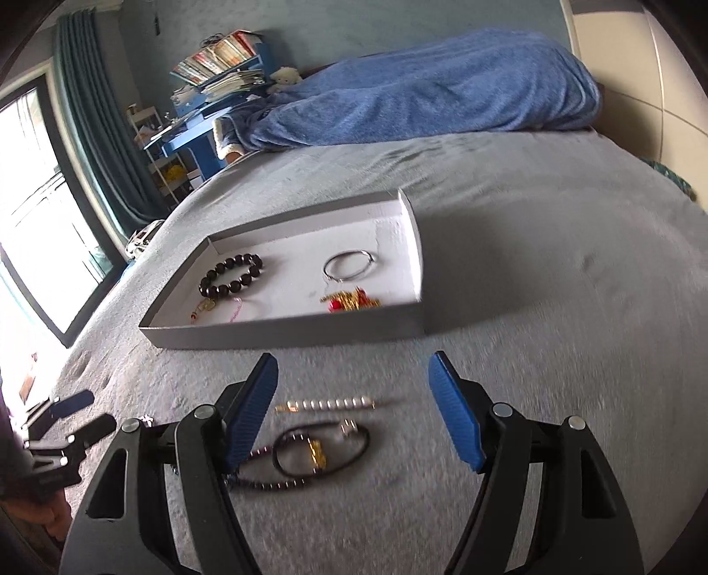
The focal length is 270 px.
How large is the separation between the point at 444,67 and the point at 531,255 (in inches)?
32.94

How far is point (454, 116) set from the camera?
0.639 metres

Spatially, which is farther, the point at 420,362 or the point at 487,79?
the point at 487,79

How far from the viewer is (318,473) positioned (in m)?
0.133

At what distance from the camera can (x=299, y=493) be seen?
0.413ft

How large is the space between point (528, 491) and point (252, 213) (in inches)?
21.26

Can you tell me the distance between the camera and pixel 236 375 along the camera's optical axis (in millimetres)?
205

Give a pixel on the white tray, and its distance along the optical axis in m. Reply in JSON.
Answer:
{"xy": [283, 330], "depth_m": 0.194}

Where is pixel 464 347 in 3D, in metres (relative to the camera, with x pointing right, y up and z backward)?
(0.078, -0.039, -0.174)

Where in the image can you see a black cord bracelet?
(320,447)

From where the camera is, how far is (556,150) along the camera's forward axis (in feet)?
1.376

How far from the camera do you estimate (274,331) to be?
0.643 ft

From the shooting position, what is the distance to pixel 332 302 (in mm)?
226

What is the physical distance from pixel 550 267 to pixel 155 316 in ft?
1.375

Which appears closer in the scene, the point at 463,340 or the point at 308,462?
the point at 308,462

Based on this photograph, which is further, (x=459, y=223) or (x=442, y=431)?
(x=459, y=223)

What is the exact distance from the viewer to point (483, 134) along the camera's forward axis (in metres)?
0.579

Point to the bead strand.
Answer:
[270,484]

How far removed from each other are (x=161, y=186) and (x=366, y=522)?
2.371m

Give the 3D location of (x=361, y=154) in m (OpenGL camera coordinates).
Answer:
(0.026, 0.335, -0.612)
